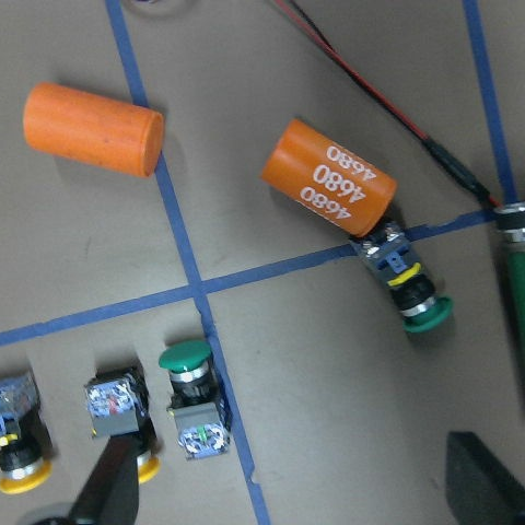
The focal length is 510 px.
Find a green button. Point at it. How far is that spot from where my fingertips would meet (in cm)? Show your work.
Where the fingertips would meet: at (287, 446), depth ≈ 16.0 cm
Green button: at (185, 356), depth ≈ 35.9 cm
Ahead = object depth − fingertip depth = 35.9 − 16.0 = 19.9 cm
Right of the fingertips ≈ -5.7 cm
Down from the fingertips ≈ 0.7 cm
Distance = √(ahead² + right² + down²) = √(19.9² + (-5.7)² + 0.7²) = 20.7 cm
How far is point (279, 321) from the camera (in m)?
0.385
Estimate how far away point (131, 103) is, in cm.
36.3
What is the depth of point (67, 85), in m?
0.362
